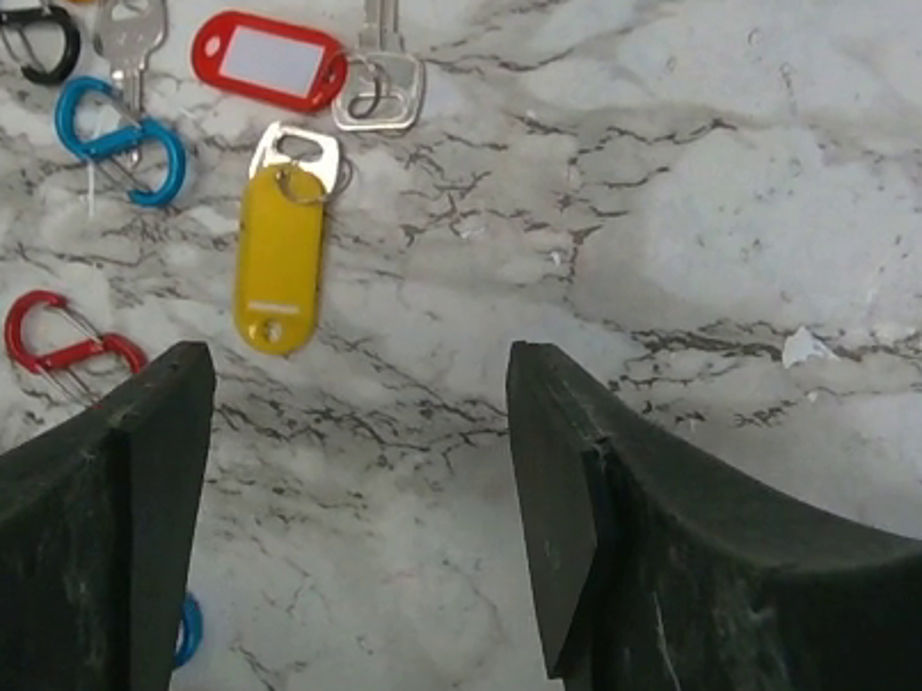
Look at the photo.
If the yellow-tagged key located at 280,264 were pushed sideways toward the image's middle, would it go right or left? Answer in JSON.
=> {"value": "right"}
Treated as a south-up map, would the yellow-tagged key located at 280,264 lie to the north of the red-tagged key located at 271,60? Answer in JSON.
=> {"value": "yes"}
